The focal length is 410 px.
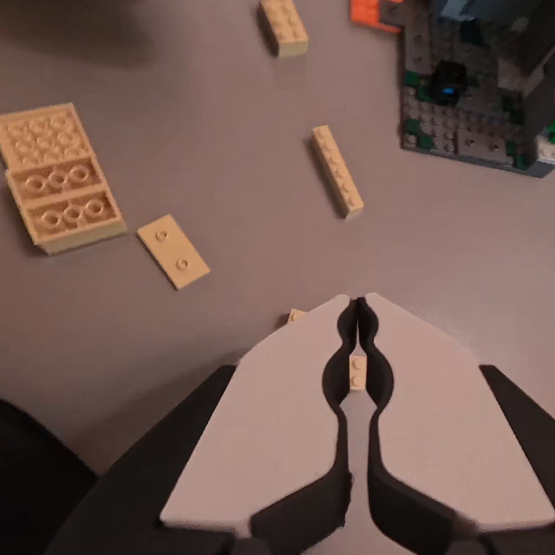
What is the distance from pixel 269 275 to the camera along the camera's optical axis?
0.207 meters

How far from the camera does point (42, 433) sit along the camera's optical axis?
171mm

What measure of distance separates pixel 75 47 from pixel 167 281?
0.406ft

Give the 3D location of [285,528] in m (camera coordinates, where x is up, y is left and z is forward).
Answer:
(-0.041, -0.002, 0.064)

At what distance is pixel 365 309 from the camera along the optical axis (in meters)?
0.114

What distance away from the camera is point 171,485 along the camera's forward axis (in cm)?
7.0

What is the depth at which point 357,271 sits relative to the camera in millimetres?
212

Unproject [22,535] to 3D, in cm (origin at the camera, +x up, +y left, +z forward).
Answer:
(-8.9, 8.3, 15.0)

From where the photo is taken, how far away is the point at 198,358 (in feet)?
0.628

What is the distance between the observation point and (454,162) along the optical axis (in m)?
0.240

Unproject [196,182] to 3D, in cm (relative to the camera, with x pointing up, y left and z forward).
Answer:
(4.3, 3.5, 22.0)

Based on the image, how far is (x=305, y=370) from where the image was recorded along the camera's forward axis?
9.3 centimetres

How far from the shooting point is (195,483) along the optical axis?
2.74 inches
